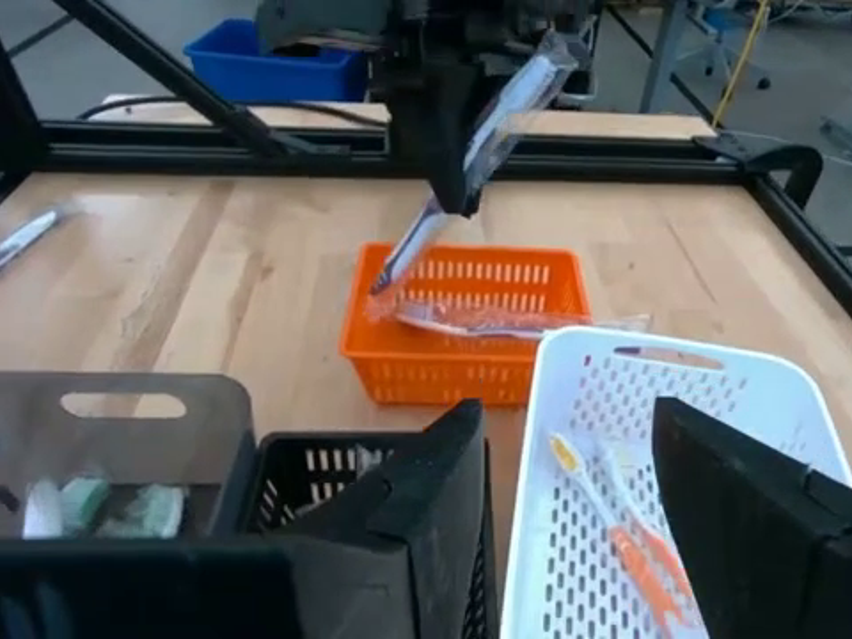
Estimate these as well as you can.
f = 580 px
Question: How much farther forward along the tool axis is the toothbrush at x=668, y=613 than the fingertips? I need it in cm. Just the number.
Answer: 11.9

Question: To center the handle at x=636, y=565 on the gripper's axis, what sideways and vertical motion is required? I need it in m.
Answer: right 0.055, down 0.168

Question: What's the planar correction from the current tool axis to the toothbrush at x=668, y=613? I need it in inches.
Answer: right 2.7, down 7.1

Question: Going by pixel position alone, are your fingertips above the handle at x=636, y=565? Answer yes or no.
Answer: Yes.

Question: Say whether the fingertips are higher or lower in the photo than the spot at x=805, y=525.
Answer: Higher.

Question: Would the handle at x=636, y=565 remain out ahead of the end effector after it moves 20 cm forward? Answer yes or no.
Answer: No.

